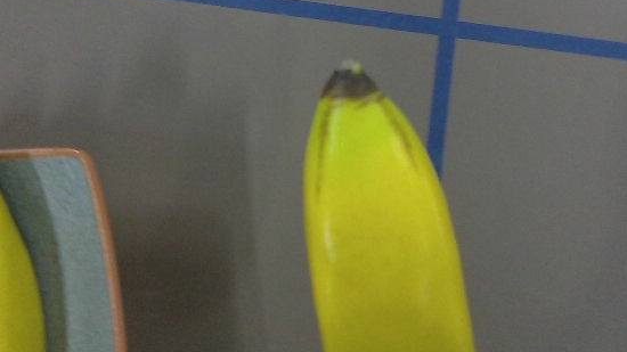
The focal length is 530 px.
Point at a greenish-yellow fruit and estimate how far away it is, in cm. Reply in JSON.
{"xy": [391, 307], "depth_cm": 11.1}
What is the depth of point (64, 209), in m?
0.252
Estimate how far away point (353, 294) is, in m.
0.110
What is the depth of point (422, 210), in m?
0.114
